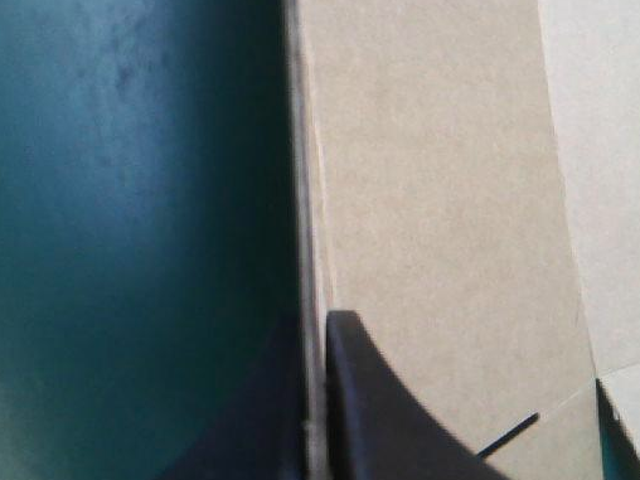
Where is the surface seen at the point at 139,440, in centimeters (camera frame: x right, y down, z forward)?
(-7.4, 8.1, 26.1)

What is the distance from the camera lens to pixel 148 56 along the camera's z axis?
0.868 ft

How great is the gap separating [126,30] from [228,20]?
4.5cm

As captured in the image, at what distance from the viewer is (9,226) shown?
0.25 metres

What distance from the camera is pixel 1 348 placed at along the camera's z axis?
0.811ft

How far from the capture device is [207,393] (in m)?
0.27

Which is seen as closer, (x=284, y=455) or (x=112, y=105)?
(x=284, y=455)

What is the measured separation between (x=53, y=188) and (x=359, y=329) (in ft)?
0.62

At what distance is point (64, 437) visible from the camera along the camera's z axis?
253 millimetres

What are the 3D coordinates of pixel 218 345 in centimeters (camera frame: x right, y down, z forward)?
(-4.3, 4.5, 27.0)

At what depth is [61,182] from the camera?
0.833ft

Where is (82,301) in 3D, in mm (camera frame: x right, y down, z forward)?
(-97, 25, 256)

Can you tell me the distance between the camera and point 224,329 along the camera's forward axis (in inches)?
10.68

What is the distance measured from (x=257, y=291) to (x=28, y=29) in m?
0.14

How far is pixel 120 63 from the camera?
0.26m

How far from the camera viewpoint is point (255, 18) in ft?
0.91

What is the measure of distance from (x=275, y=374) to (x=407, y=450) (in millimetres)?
26

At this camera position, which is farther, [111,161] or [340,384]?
[111,161]

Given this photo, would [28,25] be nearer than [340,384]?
No

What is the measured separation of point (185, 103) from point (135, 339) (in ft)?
0.34
